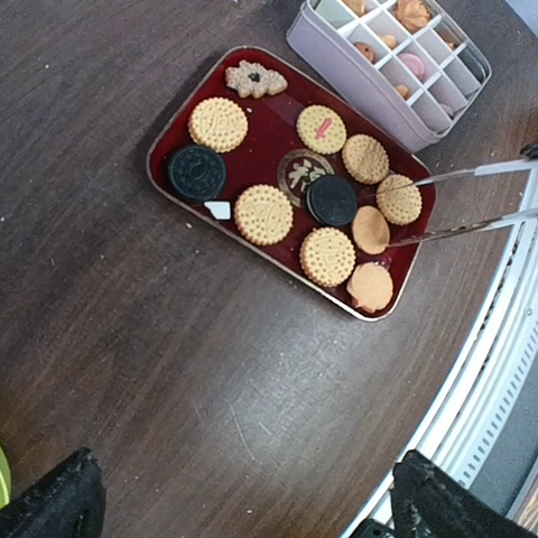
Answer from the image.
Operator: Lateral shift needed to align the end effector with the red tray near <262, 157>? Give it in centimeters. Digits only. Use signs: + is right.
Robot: +1.2
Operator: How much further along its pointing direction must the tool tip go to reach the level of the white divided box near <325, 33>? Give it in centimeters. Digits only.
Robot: 28.7
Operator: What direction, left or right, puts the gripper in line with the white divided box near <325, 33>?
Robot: right
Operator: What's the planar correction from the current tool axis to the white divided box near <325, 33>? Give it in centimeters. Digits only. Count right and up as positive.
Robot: (+6.9, +17.2)
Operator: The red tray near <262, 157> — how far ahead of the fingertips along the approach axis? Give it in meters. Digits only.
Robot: 0.259
